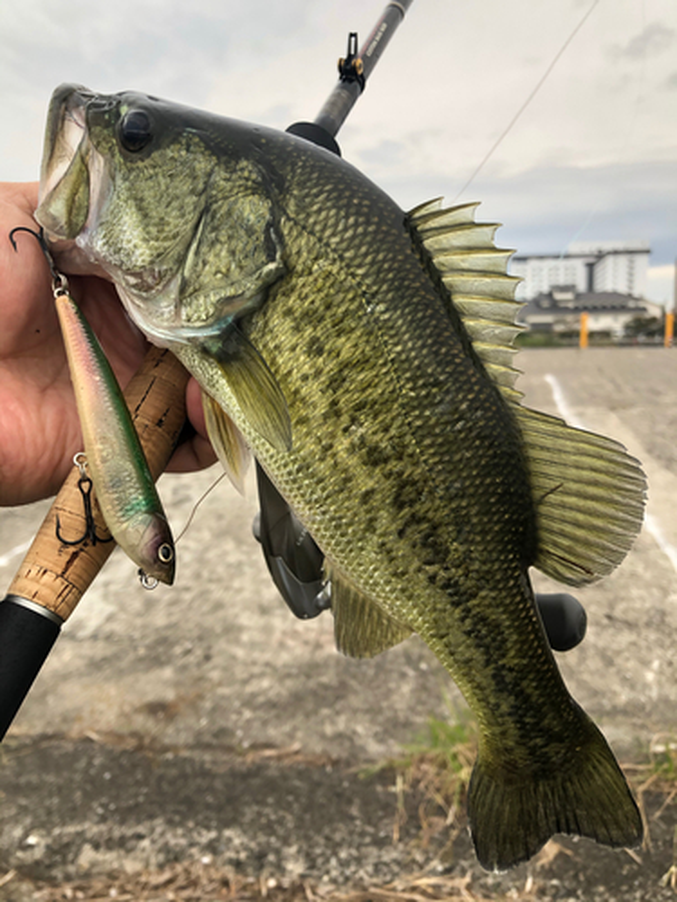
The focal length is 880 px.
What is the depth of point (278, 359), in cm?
27.0
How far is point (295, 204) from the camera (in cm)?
27.1
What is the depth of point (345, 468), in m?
0.270
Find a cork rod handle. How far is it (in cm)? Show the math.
Position in the image: (85, 558)
Opposite edges: (35, 601), (179, 363)
Apparent size = √((179 - 35)² + (601 - 363)²) = 278 px
True size ≈ 9.0 cm
Distance = focal length · true size / apparent size = 880 · 9.0 / 278 = 28.5 cm
